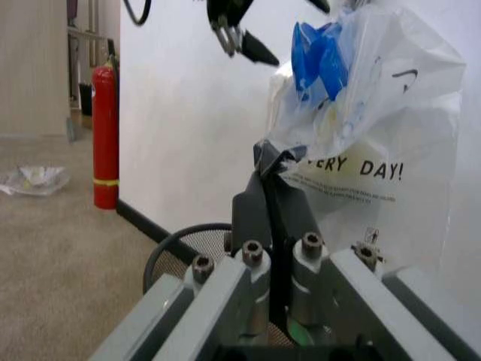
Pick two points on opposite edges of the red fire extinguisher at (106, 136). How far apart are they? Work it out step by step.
Physical size ≈ 10.3 cm
Endpoints: (93, 136), (118, 136)
Size in pixels = 118 - 93 = 25 px
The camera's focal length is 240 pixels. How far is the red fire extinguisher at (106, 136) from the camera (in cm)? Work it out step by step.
Distance = focal length × physical size / size in pixels = 240 × 10.3 / 25 = 98.9 cm
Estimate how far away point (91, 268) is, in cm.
70.6
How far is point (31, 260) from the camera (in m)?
0.69
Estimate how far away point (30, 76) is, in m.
1.65
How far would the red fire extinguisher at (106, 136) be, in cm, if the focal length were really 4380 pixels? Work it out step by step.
Distance = focal length × physical size / size in pixels = 4380 × 10.3 / 25 = 1804.6 cm
